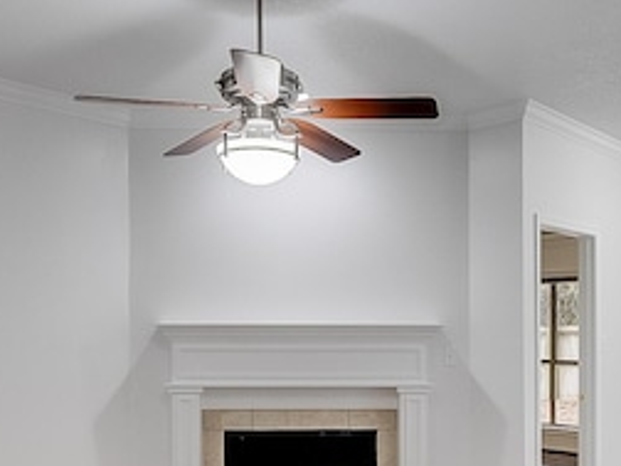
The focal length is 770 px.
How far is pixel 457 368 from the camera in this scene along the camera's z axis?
15.5 feet

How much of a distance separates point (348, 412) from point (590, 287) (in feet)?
6.50

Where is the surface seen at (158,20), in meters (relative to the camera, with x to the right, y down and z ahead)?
(-0.65, -0.88, 3.48)

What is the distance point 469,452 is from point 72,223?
2.77 m

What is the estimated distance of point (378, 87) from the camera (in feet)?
14.2

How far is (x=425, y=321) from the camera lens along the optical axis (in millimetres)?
4794

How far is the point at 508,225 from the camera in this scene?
4.67 meters

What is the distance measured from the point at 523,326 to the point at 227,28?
2.41m

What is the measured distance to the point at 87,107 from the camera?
465 centimetres

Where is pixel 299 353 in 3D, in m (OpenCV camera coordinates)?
(-0.07, 0.75, 4.58)

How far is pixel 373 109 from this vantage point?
9.79ft

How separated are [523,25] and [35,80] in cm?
252

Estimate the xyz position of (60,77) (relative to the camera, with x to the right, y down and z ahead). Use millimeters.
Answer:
(-1315, -787, 4216)

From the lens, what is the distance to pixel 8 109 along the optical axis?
171 inches

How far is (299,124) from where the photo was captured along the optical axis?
311 cm

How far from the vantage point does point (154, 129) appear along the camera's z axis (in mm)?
4844

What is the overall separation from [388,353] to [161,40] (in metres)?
2.20

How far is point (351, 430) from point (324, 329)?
675mm
